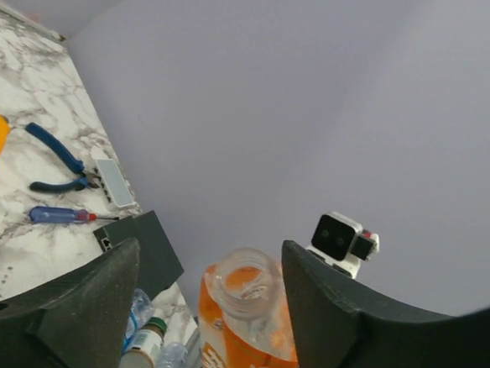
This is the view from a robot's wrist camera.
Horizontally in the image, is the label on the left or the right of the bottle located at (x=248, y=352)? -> Left
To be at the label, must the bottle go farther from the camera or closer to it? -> Farther
